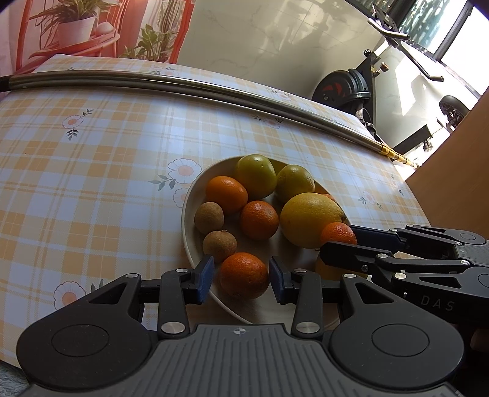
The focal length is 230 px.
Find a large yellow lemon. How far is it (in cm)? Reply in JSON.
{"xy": [304, 215], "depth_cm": 19.9}
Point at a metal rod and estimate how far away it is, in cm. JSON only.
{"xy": [63, 78], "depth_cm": 24.6}
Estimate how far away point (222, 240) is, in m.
0.180
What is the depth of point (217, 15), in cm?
96.9
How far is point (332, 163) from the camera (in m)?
0.380
